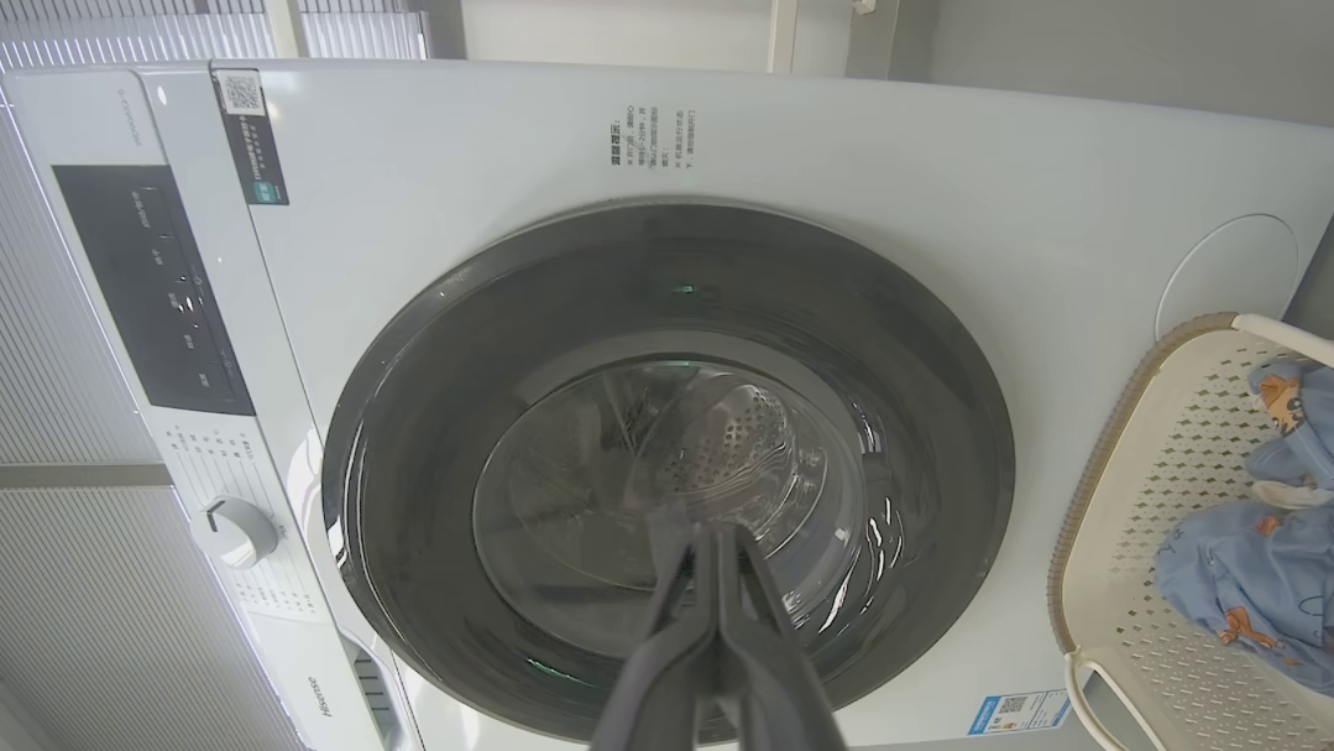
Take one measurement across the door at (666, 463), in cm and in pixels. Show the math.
True size ~ 42.3 cm
Edges: (330, 508), (1008, 419)
Size in pixels = sqrt((1008 - 330)**2 + (508 - 419)**2) = 684 px
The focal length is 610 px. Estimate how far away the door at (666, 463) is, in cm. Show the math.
Distance = focal length * true size / size in pixels = 610 * 42.3 / 684 = 37.7 cm
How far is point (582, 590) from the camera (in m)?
0.50
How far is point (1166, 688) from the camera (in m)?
0.43
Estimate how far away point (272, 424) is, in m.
0.39
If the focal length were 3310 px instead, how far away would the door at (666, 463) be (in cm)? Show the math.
Distance = focal length * true size / size in pixels = 3310 * 42.3 / 684 = 204.7 cm
